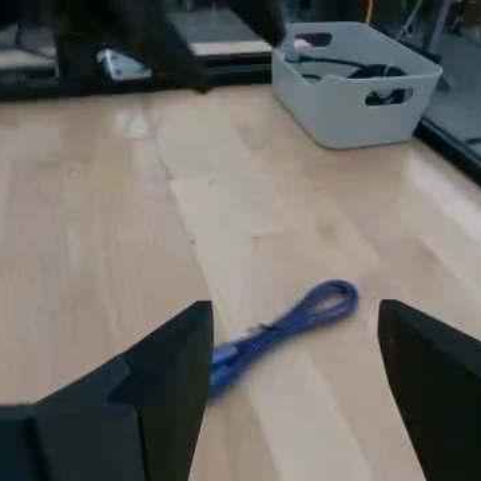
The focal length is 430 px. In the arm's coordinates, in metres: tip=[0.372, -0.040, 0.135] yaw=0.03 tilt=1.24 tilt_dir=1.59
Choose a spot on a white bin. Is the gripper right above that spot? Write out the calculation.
White bin: at (348, 124)
Going straight down, the gripper lands: below the picture
Gap right in the picture ≈ 0.092 m
Gap up in the picture ≈ 0.359 m
Picture right, in the arm's axes = (cos(yaw), sin(yaw)) = (cos(0.03), sin(0.03)) = (1.000, 0.030)
Picture up, in the arm's axes = (-sin(yaw), cos(yaw)) = (-0.030, 1.000)
Move = gap right × picture right + gap up × picture up = 0.092 × (1.000, 0.030) + 0.359 × (-0.030, 1.000) = (0.081, 0.362) m
Target = tip + move = (0.372, -0.040) + (0.081, 0.362) = (0.453, 0.322) m
Length of the move = √(0.081² + 0.362²) = 0.371 m
Lined up (within 0.02 m)? 0.371 ≥ 0.02, so no
